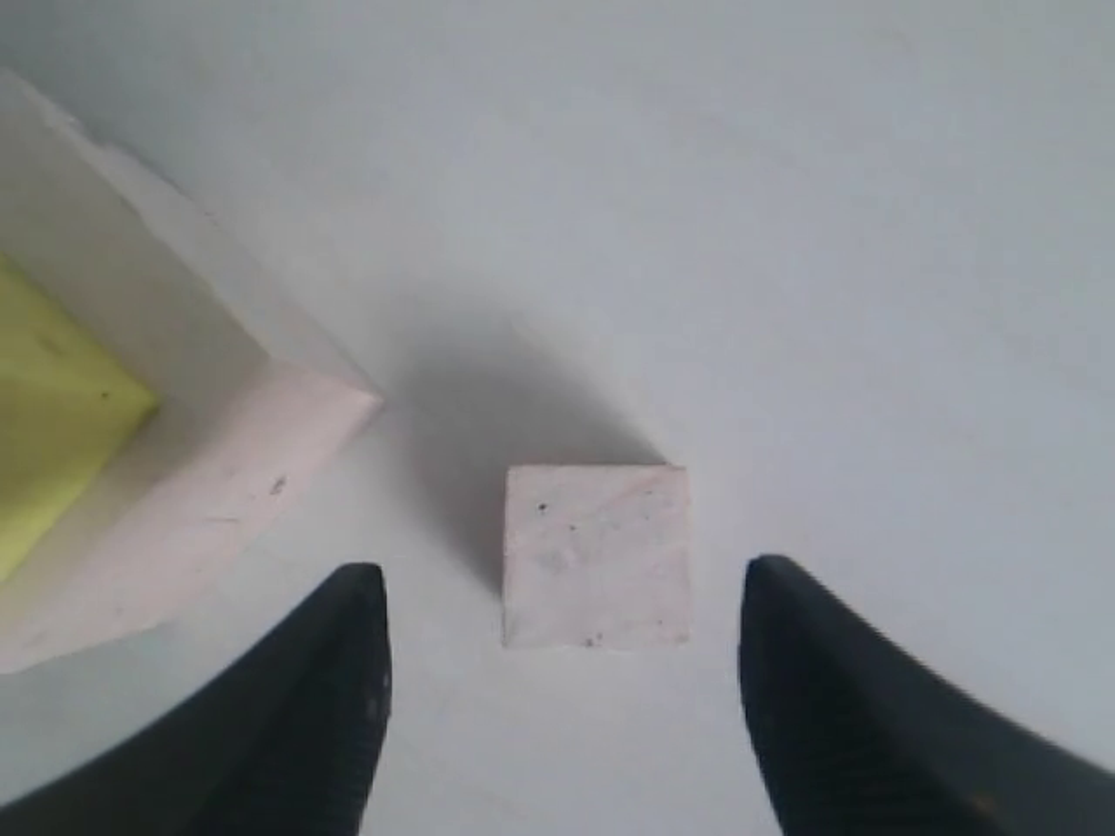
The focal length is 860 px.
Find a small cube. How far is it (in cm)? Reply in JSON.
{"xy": [594, 535], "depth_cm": 18.2}
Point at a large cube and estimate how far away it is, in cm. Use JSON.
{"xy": [262, 401], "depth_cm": 16.3}
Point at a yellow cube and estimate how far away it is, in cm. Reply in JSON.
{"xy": [72, 408], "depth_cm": 13.2}
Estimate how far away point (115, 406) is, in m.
0.142
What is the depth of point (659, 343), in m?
0.226
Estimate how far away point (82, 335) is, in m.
0.146
